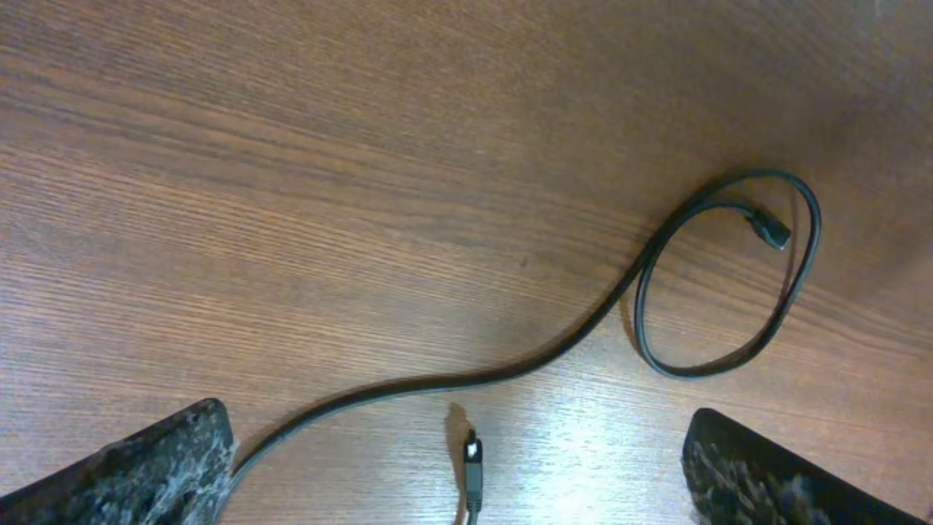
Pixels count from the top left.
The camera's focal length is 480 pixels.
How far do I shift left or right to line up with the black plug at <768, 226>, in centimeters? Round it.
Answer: 21 cm to the right
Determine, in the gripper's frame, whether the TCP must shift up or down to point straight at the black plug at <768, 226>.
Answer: down
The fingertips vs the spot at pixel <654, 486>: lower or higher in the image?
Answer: higher
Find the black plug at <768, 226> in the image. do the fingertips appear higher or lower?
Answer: lower
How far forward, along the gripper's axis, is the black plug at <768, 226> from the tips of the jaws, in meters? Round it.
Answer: 0.23 m
